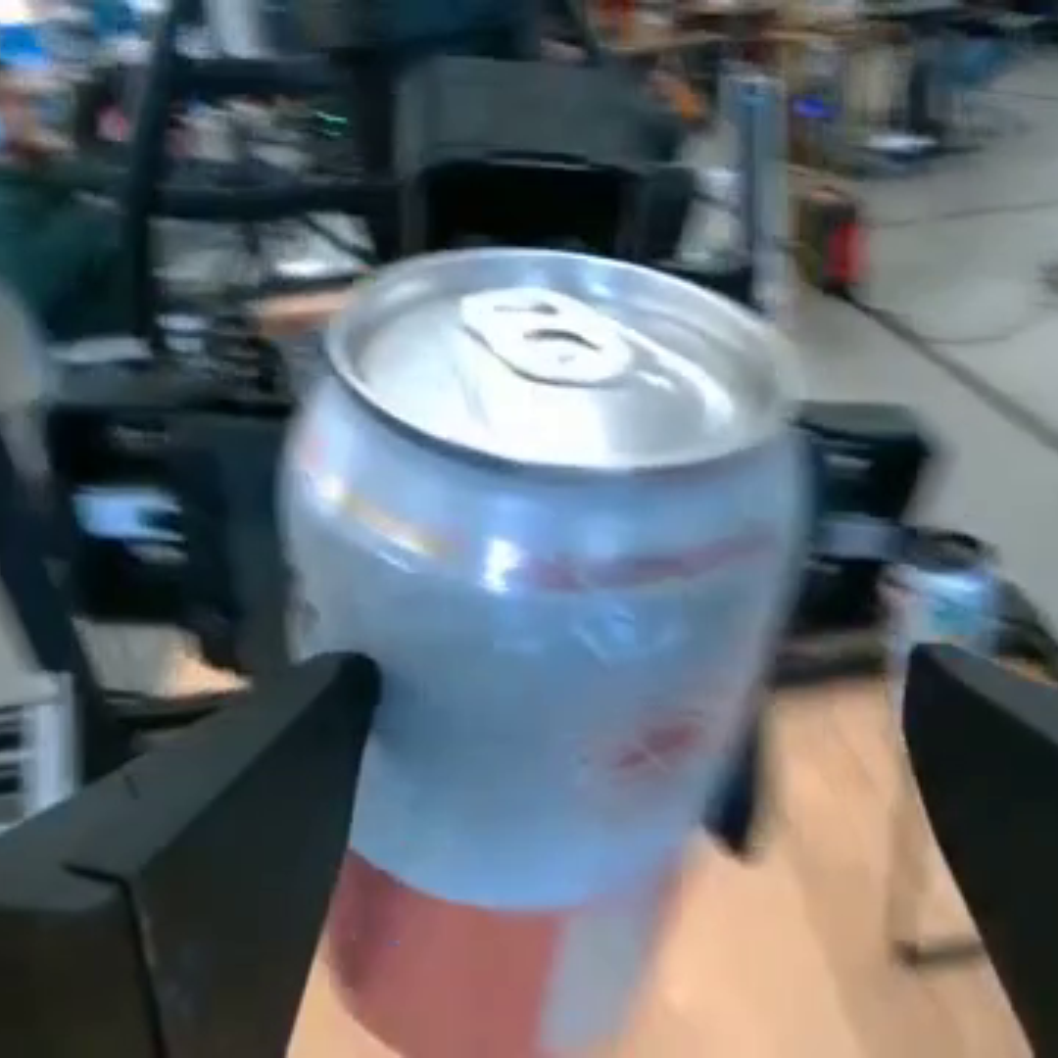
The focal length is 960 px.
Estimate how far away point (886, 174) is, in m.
5.152
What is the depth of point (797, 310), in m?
3.774
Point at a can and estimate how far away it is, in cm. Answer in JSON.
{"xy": [545, 471], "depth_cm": 10.1}
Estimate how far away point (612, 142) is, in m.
0.169
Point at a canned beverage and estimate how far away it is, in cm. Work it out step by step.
Position in the image: (941, 577)
Edge pixels: (894, 615), (997, 615)
Size in pixels = 997 - 894 = 103 px
Physical size ≈ 6.0 cm
Distance from the camera = focal length * physical size / size in pixels = 960 * 6.0 / 103 = 55.9 cm
